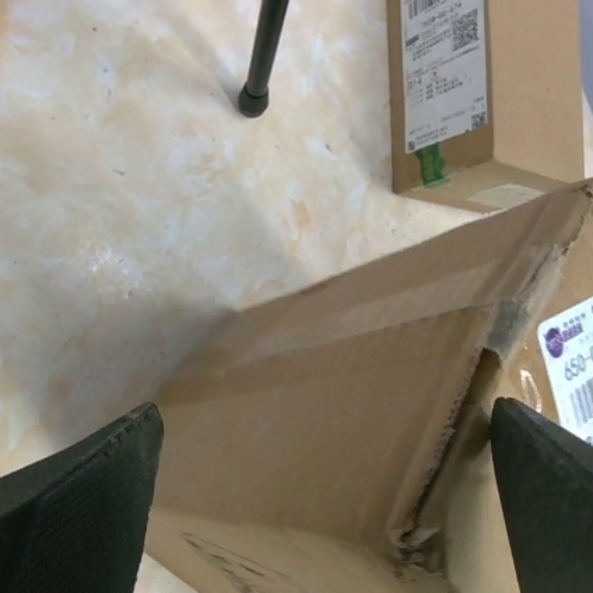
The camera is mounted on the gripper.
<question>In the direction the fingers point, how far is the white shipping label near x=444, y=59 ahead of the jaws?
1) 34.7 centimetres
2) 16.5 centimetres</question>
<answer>1</answer>
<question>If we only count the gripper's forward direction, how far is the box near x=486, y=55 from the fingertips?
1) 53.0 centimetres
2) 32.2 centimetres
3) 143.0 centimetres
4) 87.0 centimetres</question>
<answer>2</answer>
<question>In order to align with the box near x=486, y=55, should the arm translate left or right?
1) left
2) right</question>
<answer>2</answer>
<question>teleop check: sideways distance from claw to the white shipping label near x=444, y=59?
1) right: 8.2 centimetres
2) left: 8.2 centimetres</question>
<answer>1</answer>
